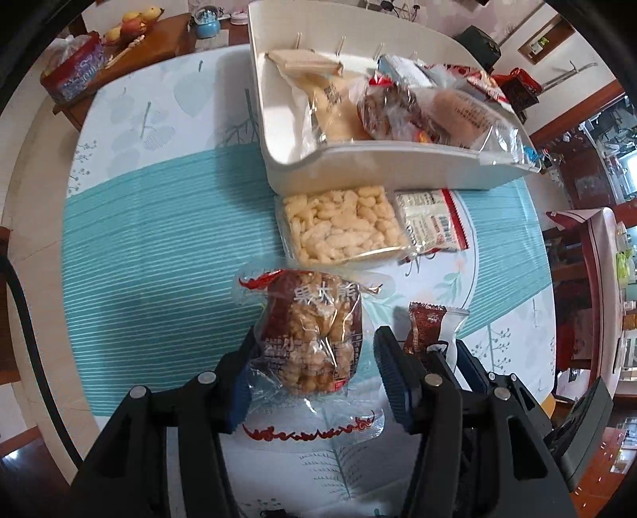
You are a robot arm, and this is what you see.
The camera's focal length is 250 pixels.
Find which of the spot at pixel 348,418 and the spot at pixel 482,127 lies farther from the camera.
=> The spot at pixel 482,127.
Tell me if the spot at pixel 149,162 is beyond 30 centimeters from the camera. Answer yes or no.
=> No.
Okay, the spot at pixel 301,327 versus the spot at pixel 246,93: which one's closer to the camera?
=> The spot at pixel 301,327.
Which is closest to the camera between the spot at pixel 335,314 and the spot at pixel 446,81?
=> The spot at pixel 335,314.
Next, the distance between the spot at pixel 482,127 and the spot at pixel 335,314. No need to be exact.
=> 20 centimeters.
